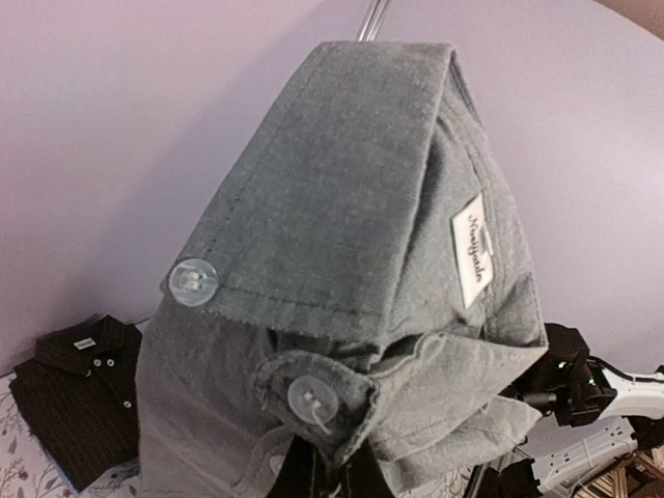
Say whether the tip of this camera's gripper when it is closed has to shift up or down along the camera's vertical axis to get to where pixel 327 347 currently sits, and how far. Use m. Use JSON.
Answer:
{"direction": "up", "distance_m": 0.027}

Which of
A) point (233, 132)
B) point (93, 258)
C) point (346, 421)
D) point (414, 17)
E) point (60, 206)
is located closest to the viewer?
point (346, 421)

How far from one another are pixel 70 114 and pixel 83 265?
24.1 centimetres

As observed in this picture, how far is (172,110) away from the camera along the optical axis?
458 mm

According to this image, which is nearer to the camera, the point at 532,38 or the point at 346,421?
the point at 346,421

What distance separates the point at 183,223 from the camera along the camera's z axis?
607 millimetres

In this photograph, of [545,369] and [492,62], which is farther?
[492,62]

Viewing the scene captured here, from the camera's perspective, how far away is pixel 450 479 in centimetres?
57.9

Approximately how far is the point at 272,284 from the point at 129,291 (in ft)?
2.000

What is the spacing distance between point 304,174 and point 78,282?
0.551 metres

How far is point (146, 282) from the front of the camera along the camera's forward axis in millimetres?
605

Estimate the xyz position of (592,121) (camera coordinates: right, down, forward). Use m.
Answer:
(0.504, -0.234, 0.517)

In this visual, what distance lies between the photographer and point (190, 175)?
55.8 centimetres

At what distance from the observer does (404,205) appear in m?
0.088

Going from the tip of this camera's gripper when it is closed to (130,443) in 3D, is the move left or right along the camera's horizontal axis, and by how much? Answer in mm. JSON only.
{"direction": "left", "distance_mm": 260}

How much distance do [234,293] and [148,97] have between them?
17.75 inches

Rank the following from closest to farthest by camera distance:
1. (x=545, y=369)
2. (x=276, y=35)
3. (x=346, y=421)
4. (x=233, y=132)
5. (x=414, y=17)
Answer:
(x=346, y=421) < (x=545, y=369) < (x=276, y=35) < (x=233, y=132) < (x=414, y=17)

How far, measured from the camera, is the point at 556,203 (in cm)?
59.5

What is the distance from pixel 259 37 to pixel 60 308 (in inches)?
21.56

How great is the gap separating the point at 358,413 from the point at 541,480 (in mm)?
638

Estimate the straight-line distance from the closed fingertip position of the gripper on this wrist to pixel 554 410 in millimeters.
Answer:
385

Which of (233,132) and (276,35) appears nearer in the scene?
(276,35)

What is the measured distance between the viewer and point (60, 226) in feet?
1.311

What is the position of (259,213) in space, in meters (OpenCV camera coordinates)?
(-0.018, -0.008, 0.091)

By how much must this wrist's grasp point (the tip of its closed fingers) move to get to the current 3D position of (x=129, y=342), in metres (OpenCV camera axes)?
(-0.322, 0.107, 0.400)

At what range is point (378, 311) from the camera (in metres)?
0.080

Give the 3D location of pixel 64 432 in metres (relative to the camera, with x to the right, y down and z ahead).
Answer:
(-0.347, 0.247, 0.330)
